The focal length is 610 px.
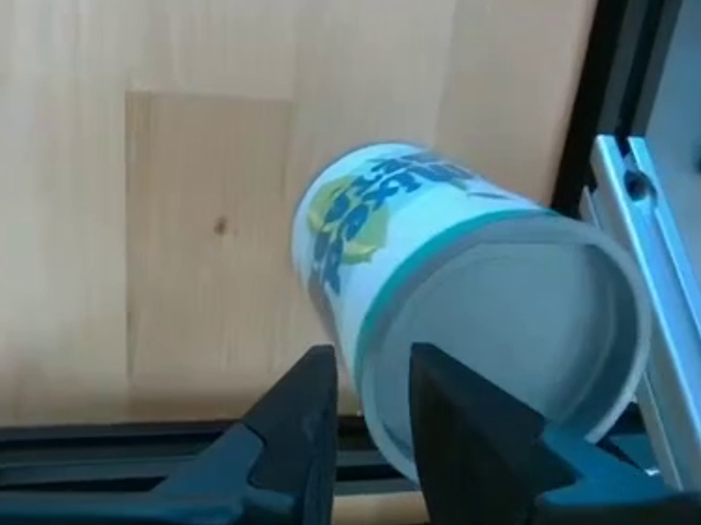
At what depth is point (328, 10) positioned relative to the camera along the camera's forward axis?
0.176 meters

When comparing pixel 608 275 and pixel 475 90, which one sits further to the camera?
pixel 475 90

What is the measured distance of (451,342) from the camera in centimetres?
13.1

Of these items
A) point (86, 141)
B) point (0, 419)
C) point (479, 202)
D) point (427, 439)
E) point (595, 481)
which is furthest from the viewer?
point (0, 419)

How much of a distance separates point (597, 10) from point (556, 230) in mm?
115

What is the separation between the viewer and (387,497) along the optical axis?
0.244 metres

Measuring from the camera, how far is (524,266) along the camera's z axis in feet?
0.421

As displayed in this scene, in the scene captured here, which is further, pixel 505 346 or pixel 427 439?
pixel 505 346

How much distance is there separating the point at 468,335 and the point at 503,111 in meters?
0.102

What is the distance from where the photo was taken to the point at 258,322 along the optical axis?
0.207 metres

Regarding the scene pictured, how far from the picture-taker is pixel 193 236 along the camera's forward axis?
0.622 feet

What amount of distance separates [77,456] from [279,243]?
97 millimetres

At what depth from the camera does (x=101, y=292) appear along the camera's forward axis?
0.188 m

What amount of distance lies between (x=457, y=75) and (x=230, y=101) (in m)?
0.072

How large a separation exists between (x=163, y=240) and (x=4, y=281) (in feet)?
0.162

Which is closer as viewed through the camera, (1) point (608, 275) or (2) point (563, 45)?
(1) point (608, 275)

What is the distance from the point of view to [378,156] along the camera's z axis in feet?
0.597

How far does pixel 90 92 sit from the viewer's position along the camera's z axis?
0.544 ft

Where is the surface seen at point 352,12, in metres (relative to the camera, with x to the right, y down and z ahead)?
(0.000, -0.074, 0.179)

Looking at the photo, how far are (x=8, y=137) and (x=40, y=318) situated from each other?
0.057 meters

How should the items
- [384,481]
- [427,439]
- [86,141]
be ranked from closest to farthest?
1. [427,439]
2. [86,141]
3. [384,481]

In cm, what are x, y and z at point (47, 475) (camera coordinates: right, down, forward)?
(-9.8, 6.9, 18.8)

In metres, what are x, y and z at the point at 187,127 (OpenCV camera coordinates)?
(-0.048, -0.040, 0.177)
